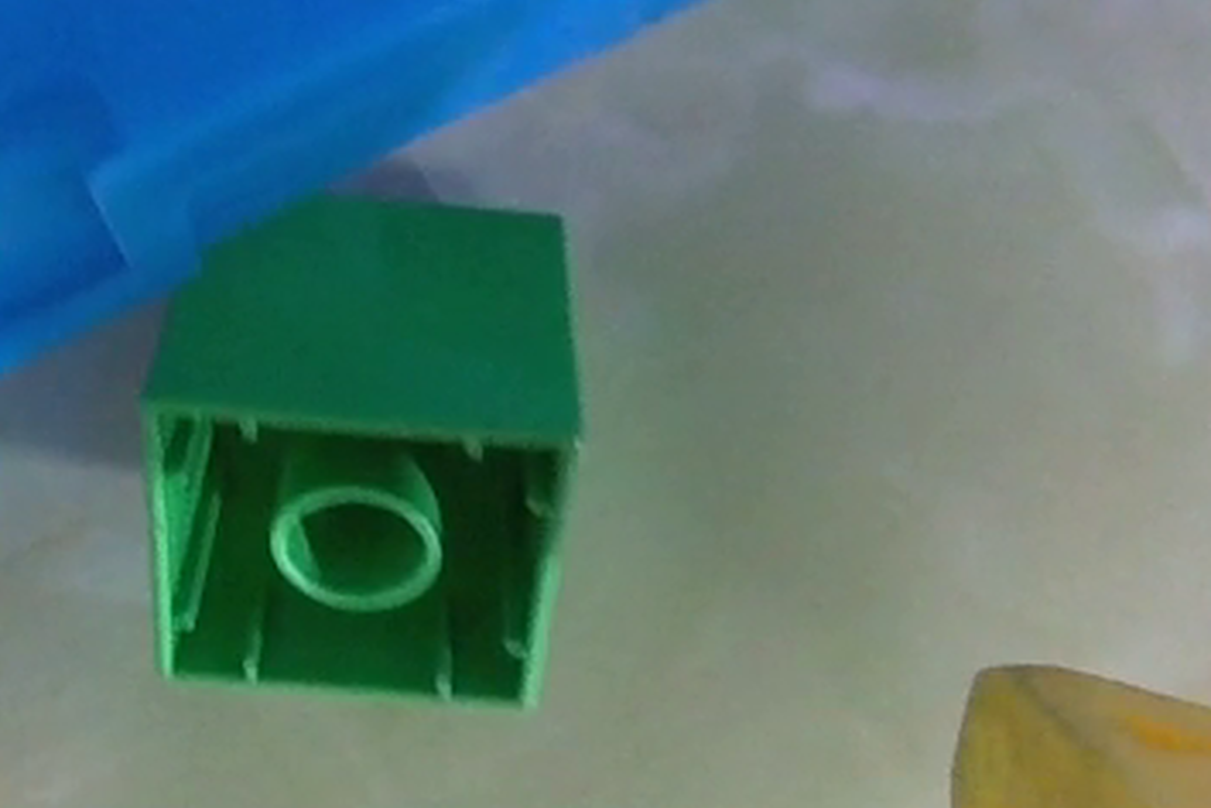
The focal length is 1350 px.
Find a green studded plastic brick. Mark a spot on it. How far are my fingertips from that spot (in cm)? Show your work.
Where the fingertips would meet: at (429, 649), depth ≈ 9.5 cm
Green studded plastic brick: at (364, 392), depth ≈ 9.8 cm
Forward = object depth - fingertip depth = 9.8 - 9.5 = 0.3 cm
Right of the fingertips ≈ -0.5 cm
Down from the fingertips ≈ -1.8 cm
Total distance = √(forward² + right² + down²) = √(0.3² + (-0.5)² + (-1.8)²) = 1.9 cm
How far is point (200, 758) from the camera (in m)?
0.121
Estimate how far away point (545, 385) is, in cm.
10.1
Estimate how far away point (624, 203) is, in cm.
13.0
